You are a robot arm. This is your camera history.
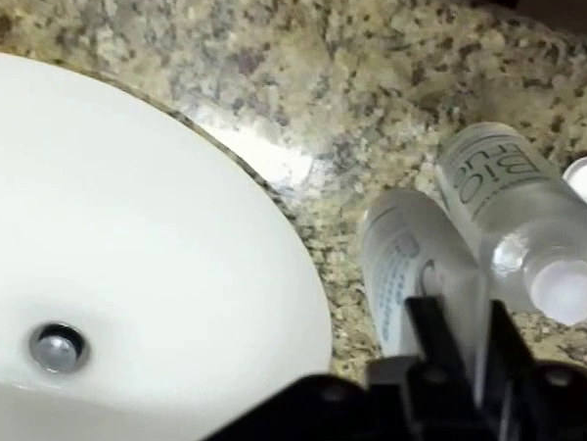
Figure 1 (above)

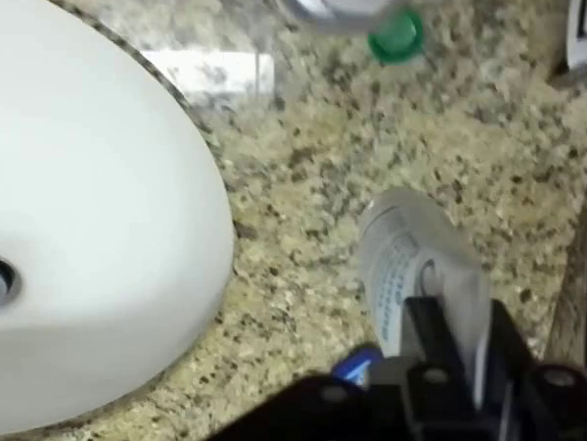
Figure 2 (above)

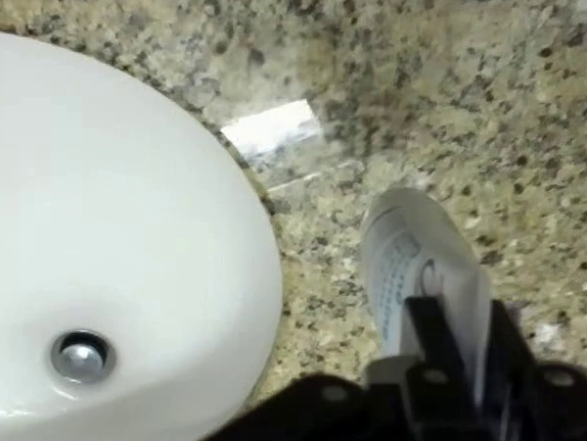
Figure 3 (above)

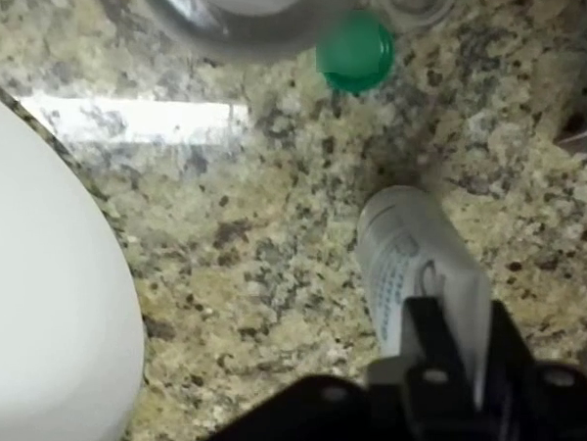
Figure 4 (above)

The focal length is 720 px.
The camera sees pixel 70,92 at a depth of 297 millimeters.
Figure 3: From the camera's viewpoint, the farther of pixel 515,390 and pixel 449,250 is pixel 449,250.
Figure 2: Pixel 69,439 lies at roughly 526 millimeters from the camera.
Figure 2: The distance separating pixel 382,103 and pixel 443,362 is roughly 309 millimeters.
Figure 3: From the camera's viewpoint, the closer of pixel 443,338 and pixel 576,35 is pixel 443,338.
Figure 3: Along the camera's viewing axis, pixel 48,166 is 414 millimeters out.
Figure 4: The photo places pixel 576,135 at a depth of 318 millimeters.
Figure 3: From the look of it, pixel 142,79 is 396 millimeters from the camera.
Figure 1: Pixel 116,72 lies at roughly 416 millimeters from the camera.
